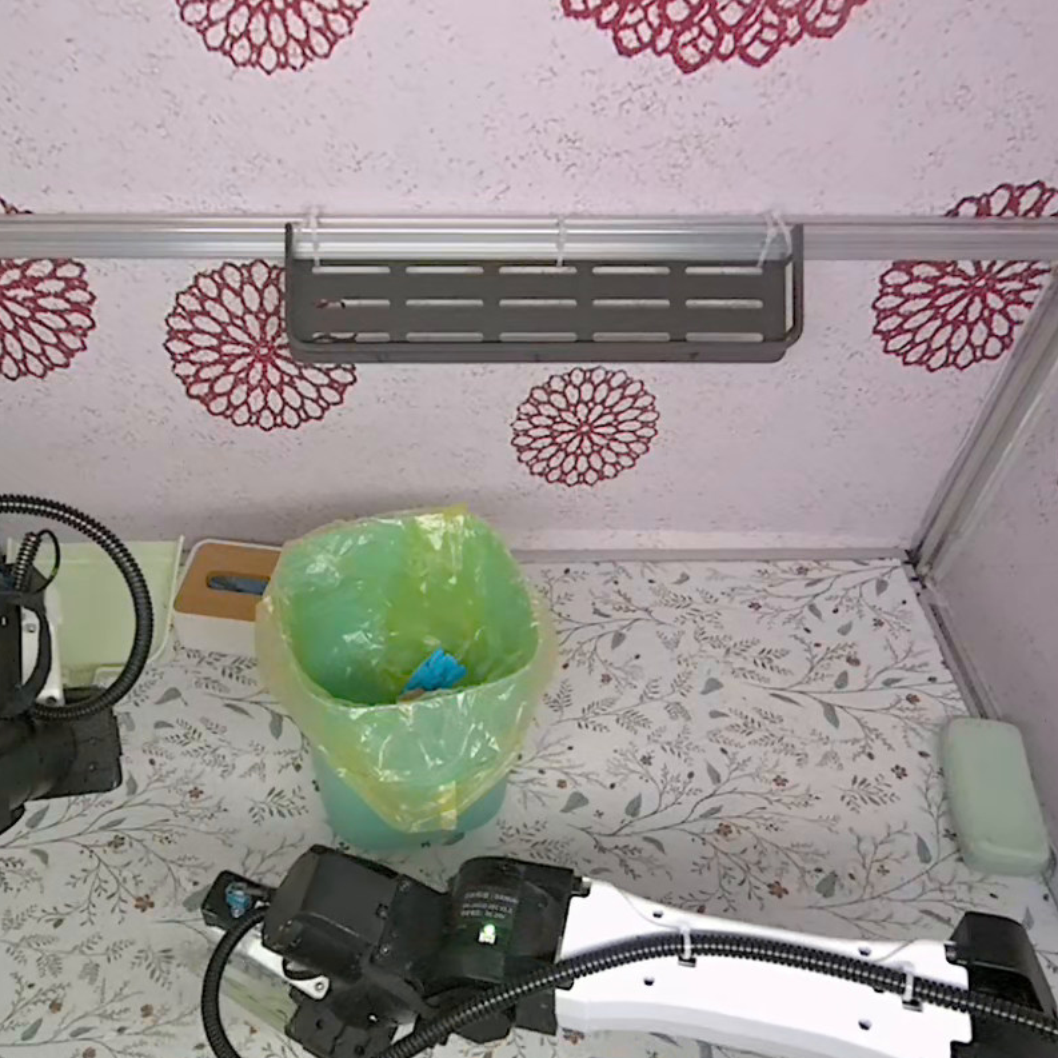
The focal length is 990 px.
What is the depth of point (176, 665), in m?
1.129
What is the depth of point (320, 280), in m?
0.948
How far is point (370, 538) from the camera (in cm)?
89.2
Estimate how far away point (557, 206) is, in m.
0.944
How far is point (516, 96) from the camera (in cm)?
86.4
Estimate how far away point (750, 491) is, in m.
1.225
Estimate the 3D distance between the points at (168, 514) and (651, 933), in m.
0.906
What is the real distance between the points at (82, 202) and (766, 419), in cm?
76.3
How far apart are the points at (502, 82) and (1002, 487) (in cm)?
73.9
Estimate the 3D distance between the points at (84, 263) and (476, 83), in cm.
41.3
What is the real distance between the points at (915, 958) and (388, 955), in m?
0.249
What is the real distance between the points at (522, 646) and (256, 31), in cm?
55.5
